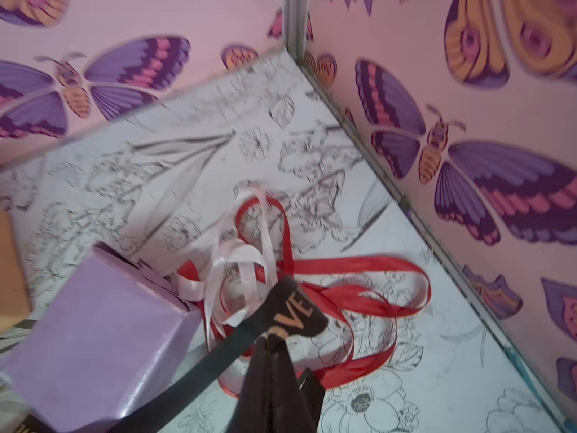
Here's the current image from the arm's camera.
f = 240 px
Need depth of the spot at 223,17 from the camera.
From the lens, the spot at 223,17 is about 15.9 inches away.
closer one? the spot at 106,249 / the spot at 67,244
In the depth comparison of the spot at 106,249 and the spot at 67,244, the closer one is the spot at 106,249.
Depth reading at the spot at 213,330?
Looking through the camera, the spot at 213,330 is about 11.4 inches away.
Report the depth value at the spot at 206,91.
The spot at 206,91 lies at roughly 17.1 inches from the camera.
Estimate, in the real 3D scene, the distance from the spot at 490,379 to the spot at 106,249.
The estimated distance from the spot at 106,249 to the spot at 490,379 is 17.8 inches.
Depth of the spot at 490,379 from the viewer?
The camera sees the spot at 490,379 at a depth of 11.4 inches.
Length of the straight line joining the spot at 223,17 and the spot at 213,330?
The spot at 213,330 lies at a distance from the spot at 223,17 of about 18.1 inches.
